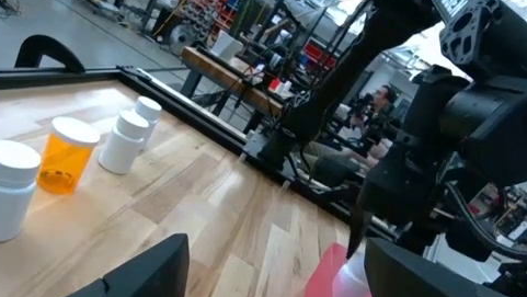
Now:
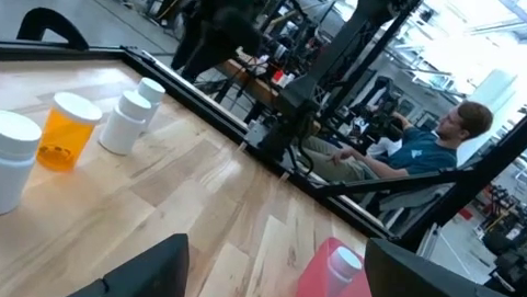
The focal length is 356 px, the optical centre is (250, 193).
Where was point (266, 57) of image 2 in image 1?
[262, 66]
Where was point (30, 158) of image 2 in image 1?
[30, 184]
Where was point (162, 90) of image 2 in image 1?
[159, 108]
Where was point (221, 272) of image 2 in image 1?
[227, 285]
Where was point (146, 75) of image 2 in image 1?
[142, 93]
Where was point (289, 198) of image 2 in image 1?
[292, 206]
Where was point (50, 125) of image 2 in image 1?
[50, 150]
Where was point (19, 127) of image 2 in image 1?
[18, 156]
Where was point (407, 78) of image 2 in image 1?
[404, 77]
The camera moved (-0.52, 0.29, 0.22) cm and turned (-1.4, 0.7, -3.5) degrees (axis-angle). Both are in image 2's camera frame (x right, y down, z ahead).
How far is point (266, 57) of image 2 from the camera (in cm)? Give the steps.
In image 1: (262, 66)
Lens distortion: small
Without the rotation = (262, 66) rotated by (1.4, -0.7, 3.5) degrees = (266, 57)
Shift in x = 266 - 266 = 0 px, too small to triangulate
Depth by eye ~ 215.8 cm
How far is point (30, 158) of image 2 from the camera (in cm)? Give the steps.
In image 1: (30, 184)
Lens distortion: small
Without the rotation = (30, 184) rotated by (1.4, -0.7, 3.5) degrees = (25, 162)
Shift in x = 25 - 30 = -5 px, too small to triangulate
Depth by eye ~ 25.8 cm
